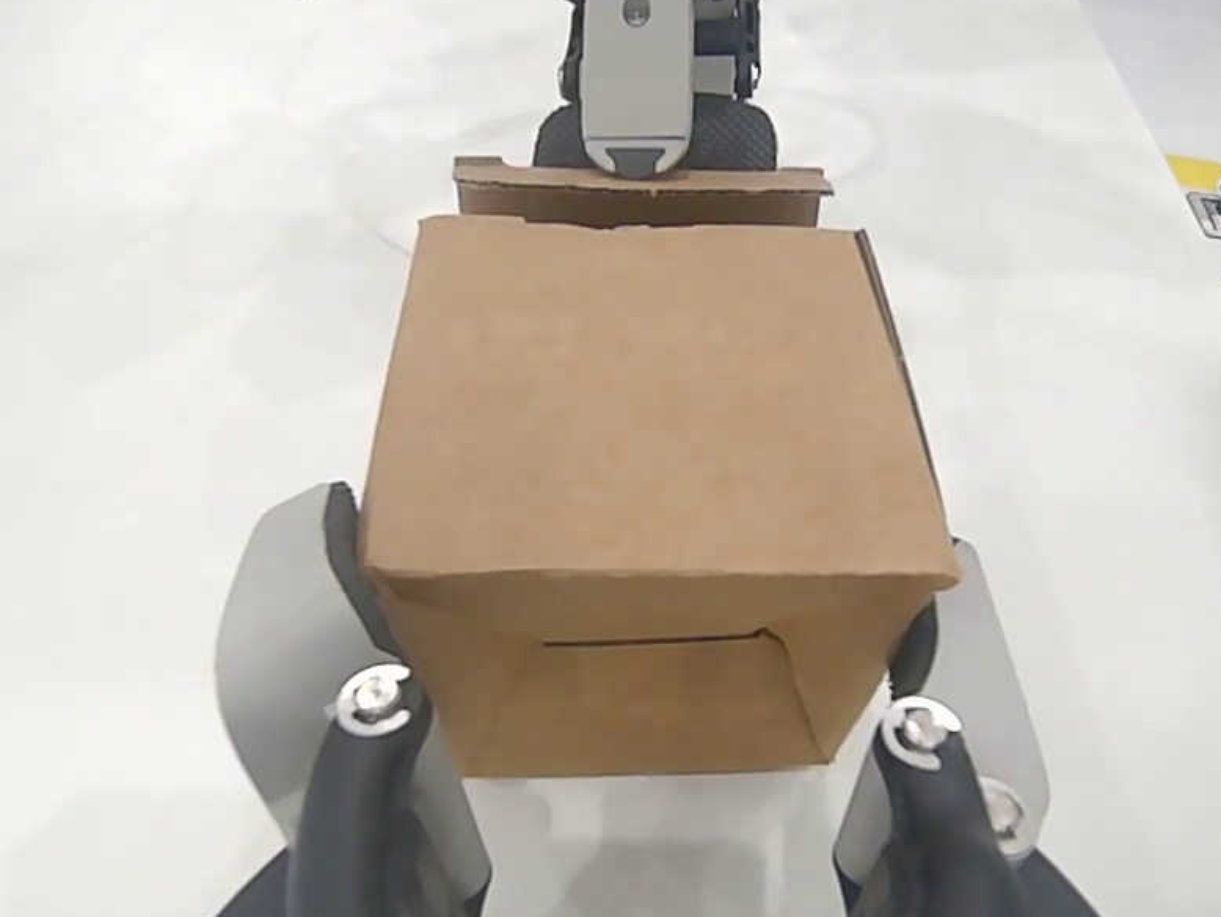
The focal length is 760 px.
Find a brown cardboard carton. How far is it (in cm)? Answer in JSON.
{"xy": [658, 528], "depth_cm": 9.9}
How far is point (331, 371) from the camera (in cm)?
22.0
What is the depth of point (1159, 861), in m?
0.164
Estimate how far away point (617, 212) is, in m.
0.154
